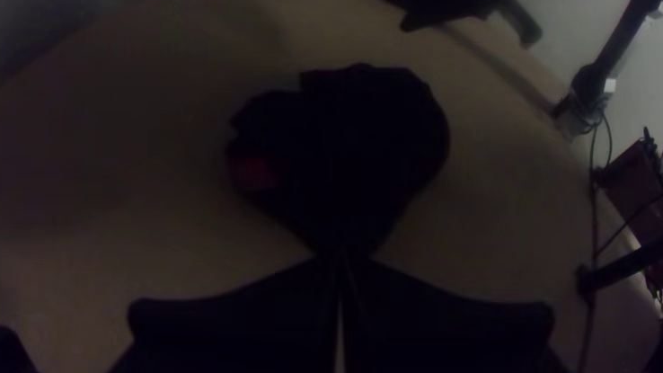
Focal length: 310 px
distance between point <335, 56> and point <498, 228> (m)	0.282
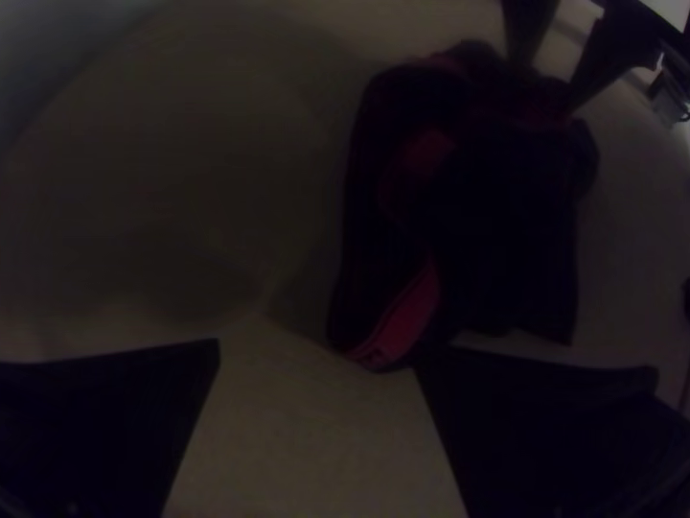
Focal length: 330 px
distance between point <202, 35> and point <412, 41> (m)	0.227
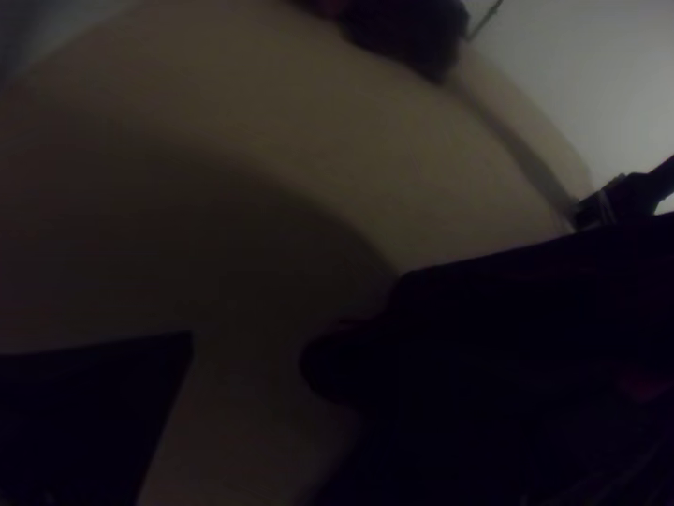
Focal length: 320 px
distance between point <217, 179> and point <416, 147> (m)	0.187
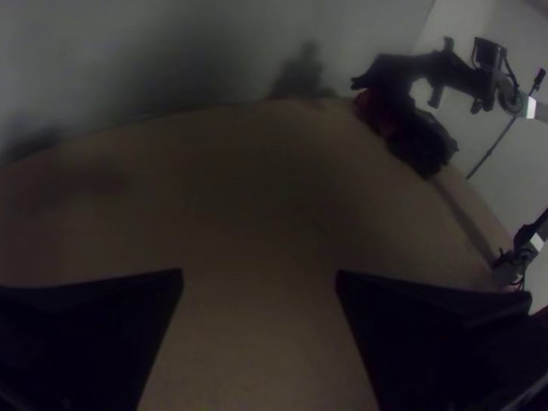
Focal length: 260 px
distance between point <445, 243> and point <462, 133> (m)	1.161
